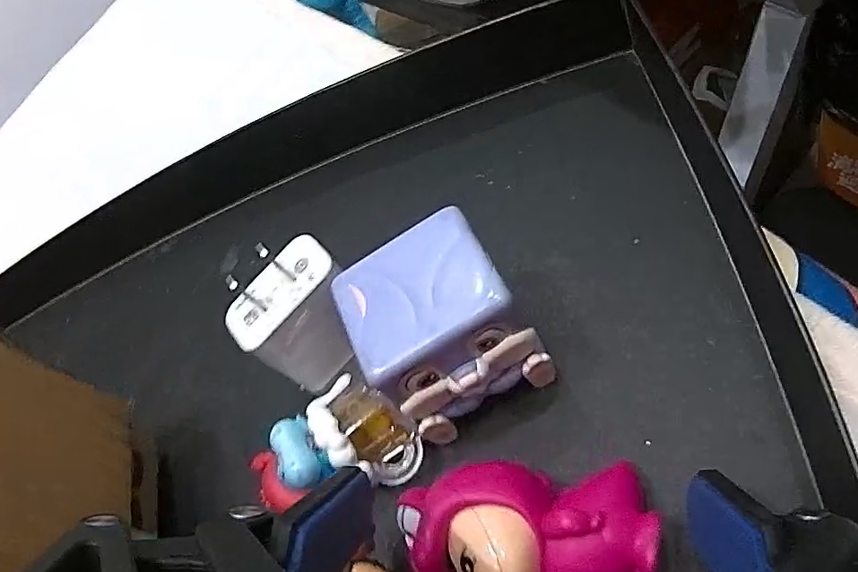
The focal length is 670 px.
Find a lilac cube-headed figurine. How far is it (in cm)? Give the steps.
Location: (426, 307)
Edges: (364, 377), (506, 288)
Size in the image = sqrt((506 - 364)**2 + (377 - 288)**2) = 168 px
Real size ~ 4.4 cm
Depth = focal length * real size / size in the image = 670 * 4.4 / 168 = 17.5 cm
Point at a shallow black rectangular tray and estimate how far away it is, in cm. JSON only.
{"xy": [550, 122], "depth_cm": 25.0}
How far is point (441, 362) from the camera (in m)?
0.178
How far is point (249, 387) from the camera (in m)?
0.236
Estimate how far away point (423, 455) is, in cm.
20.3
